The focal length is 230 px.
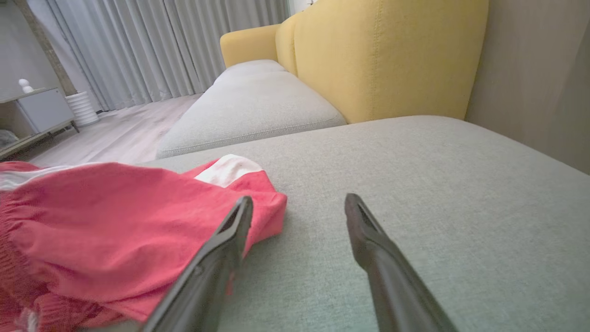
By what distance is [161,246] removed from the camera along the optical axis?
168 millimetres

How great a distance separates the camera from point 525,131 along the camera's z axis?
49.3cm

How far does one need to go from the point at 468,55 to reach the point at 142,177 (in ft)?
2.34

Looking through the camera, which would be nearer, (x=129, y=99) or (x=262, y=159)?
(x=262, y=159)

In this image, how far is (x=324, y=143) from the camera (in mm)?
381

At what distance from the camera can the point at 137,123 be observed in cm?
239.7

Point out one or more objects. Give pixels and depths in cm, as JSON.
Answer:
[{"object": "yellow backrest", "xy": [392, 59], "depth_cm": 51.8}]

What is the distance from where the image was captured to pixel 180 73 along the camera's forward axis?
129.63 inches

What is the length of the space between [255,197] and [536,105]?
0.63 meters

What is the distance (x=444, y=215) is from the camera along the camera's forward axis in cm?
21.8

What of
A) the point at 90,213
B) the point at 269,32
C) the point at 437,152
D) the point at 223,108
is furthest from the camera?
the point at 269,32

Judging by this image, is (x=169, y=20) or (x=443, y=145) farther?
(x=169, y=20)

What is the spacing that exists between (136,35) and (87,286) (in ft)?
13.25

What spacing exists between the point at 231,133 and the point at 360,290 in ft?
1.77

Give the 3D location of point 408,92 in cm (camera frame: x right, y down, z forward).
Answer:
(27.9, -22.6, 55.5)

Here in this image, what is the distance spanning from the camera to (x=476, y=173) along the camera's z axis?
0.27 meters

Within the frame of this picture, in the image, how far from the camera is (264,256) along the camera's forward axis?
0.20 meters

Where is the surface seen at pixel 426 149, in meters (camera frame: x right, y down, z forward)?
(0.188, -0.050, 0.326)
